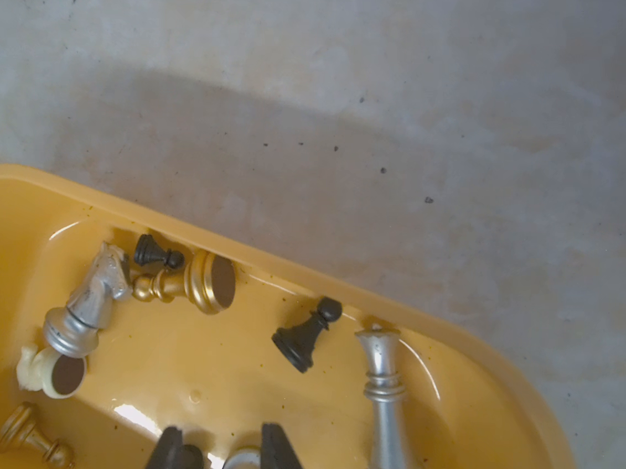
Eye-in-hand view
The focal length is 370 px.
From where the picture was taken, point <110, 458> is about 188 mm away.
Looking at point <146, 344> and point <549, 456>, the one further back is point <146, 344>.
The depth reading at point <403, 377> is 185 mm.
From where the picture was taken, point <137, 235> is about 186 mm away.
